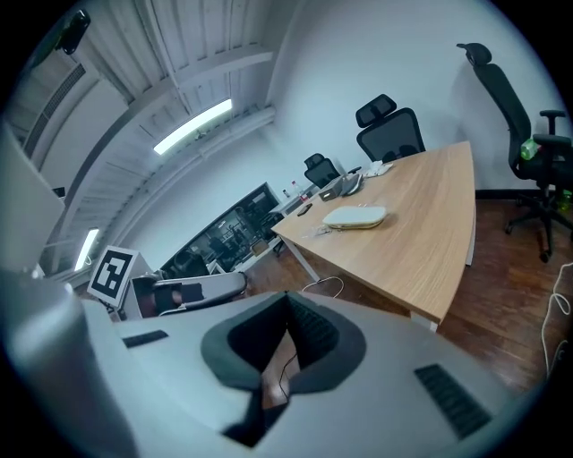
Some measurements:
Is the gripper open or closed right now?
The gripper looks open, with a gap between its jaws.
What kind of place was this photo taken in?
An office with a wooden floor
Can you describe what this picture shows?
A tilted wide-angle view past a grey gripper shows an office with a light wooden table holding a few items, black office chairs, white walls and a black-and-white square marker on the left.
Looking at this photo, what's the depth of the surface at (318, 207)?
0.87 metres
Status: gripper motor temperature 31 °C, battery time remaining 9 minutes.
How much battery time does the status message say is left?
The status message says 9 minutes of battery time remain.
